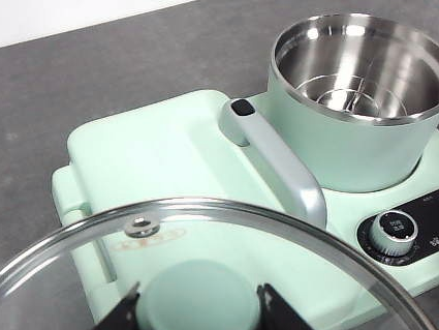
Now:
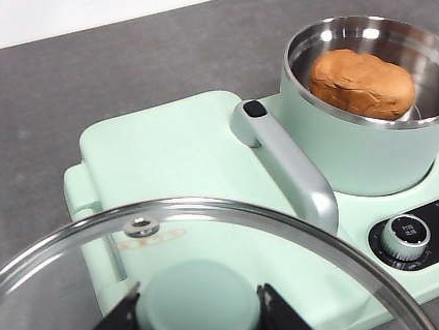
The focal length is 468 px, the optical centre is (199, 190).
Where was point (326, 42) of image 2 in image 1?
[313, 40]
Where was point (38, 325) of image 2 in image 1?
[26, 328]
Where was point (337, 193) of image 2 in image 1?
[325, 190]
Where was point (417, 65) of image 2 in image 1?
[403, 61]
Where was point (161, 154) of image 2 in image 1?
[150, 154]
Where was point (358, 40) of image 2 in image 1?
[345, 38]
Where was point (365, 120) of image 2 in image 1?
[352, 117]
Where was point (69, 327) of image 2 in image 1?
[57, 329]
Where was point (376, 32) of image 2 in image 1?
[362, 29]
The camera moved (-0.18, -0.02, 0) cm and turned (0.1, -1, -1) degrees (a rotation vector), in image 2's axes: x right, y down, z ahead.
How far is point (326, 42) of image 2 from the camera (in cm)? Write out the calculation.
In image 1: (313, 40)
Lens distortion: small
Corrected for the turn = (313, 40) rotated by (-0.1, 1, 1) degrees = (324, 42)
Parallax in x = 324 - 326 = -2 px, too small to triangulate
Depth ≈ 45.9 cm
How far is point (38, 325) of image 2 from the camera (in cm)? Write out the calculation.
In image 1: (26, 328)
Lens distortion: small
Corrected for the turn = (26, 328) rotated by (-0.1, 1, 1) degrees = (33, 325)
Parallax in x = 33 - 38 = -5 px, too small to triangulate
Depth ≈ 16.7 cm
